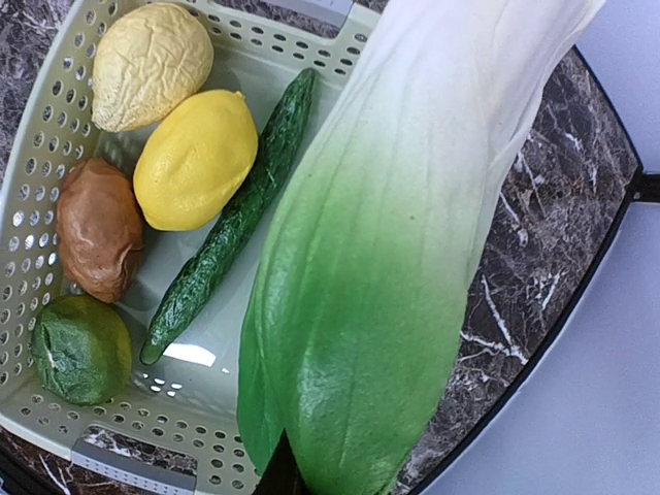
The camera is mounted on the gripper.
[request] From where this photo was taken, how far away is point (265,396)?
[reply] 73 millimetres.
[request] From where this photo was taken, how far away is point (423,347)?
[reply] 66 millimetres.
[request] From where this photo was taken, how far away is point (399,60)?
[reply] 66 millimetres.
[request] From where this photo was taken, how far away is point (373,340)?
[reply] 65 millimetres.
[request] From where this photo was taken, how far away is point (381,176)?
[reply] 66 millimetres.
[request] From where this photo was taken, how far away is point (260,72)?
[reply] 224 millimetres.
